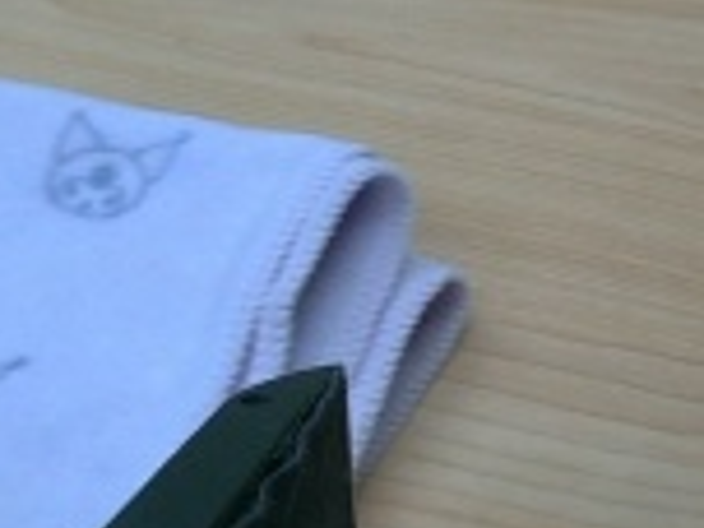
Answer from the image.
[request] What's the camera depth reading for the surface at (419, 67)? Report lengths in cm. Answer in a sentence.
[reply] The picture puts the surface at (419, 67) at a depth of 29.3 cm.
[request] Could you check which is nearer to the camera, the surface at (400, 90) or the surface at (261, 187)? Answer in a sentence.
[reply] Between the surface at (400, 90) and the surface at (261, 187), the one closer to the camera is the surface at (261, 187).
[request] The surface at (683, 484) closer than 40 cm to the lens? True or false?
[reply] true
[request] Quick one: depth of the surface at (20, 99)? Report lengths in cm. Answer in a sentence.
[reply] Measured from the camera, the surface at (20, 99) is 23.8 cm away.
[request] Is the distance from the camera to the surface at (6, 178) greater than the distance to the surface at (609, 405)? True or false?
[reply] true
